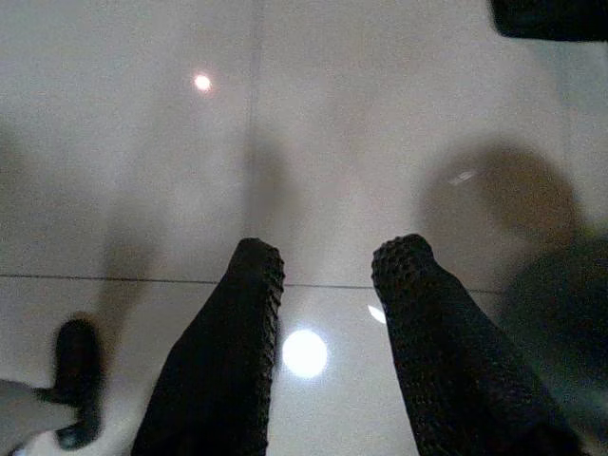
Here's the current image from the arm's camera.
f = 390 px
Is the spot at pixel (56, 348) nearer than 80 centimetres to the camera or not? yep
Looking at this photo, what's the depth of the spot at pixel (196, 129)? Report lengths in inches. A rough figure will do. 27 inches
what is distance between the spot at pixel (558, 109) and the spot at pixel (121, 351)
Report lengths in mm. 854 millimetres
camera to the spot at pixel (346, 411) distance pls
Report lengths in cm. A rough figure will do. 58 centimetres
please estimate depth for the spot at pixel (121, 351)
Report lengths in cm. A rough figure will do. 61 centimetres
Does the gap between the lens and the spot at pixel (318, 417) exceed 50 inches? nope
